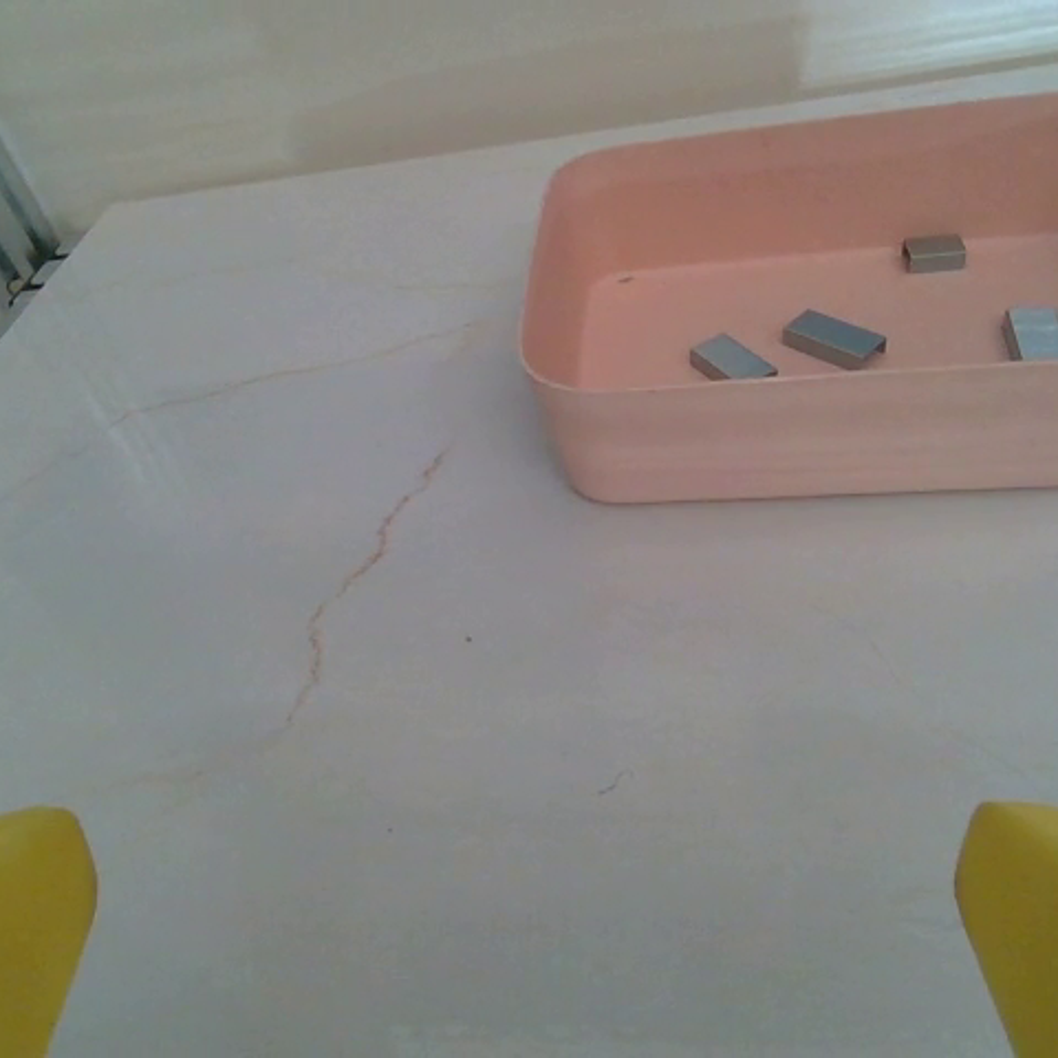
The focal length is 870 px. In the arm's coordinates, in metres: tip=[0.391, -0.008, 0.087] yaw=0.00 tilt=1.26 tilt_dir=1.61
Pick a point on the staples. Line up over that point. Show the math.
Staples: at (834, 338)
Going straight down, the gripper lands at: (589, 1052)
Error right in the image ≈ 0.085 m
Error up in the image ≈ 0.178 m
Image right, in the arm's axes = (cos(yaw), sin(yaw)) = (cos(0.00), sin(0.00)) = (1.000, 0.000)
Image up, in the arm's axes = (-sin(yaw), cos(yaw)) = (0.000, 1.000)
Move = error right × image right + error up × image up = 0.085 × (1.000, 0.000) + 0.178 × (0.000, 1.000) = (0.085, 0.178) m
Goal = tip + move = (0.391, -0.008) + (0.085, 0.178) = (0.476, 0.170) m
Length of the move = √(0.085² + 0.178²) = 0.197 m
Already lined up (within 0.02 m)? 0.197 ≥ 0.02, so no
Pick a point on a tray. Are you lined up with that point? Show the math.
Tray: at (862, 450)
Going straight down, the gripper lands at: (589, 1052)
Error right in the image ≈ 0.074 m
Error up in the image ≈ 0.115 m
Image right, in the arm's axes = (cos(yaw), sin(yaw)) = (cos(0.00), sin(0.00)) = (1.000, 0.000)
Image up, in the arm's axes = (-sin(yaw), cos(yaw)) = (0.000, 1.000)
Move = error right × image right + error up × image up = 0.074 × (1.000, 0.000) + 0.115 × (0.000, 1.000) = (0.074, 0.115) m
Goal = tip + move = (0.391, -0.008) + (0.074, 0.115) = (0.465, 0.107) m
Length of the move = √(0.074² + 0.115²) = 0.137 m
Lined up (within 0.02 m)? 0.137 ≥ 0.02, so no
